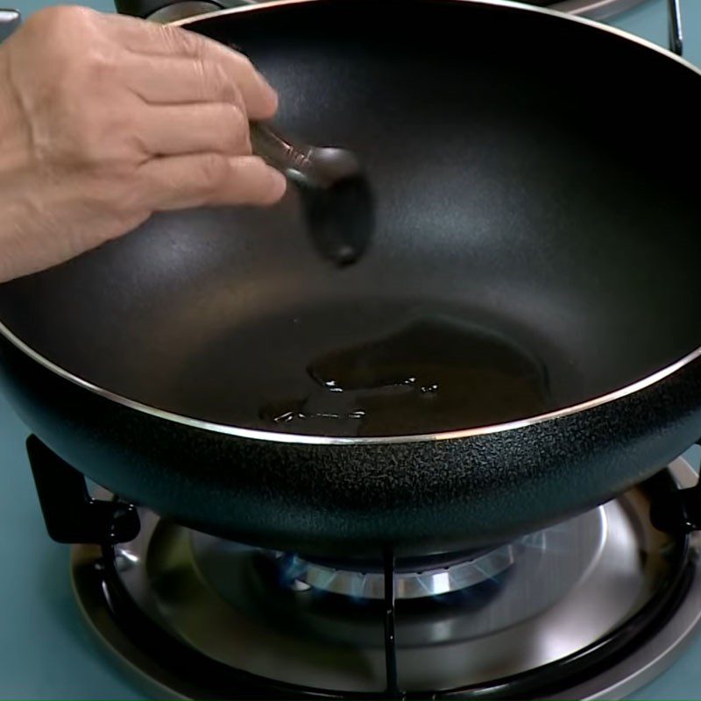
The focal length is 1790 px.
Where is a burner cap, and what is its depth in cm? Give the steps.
Position in the image: (403, 581)
Opposite edges: (282, 581), (537, 547)
Apparent span = sqrt((537 - 282)**2 + (581 - 547)**2) = 257 px
Actual span ~ 9.6 cm
Distance = focal length * actual span / apparent span = 1790 * 9.6 / 257 = 66.9 cm
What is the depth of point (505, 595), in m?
0.666
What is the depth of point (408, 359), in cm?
76.2
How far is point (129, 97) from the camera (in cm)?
61.0
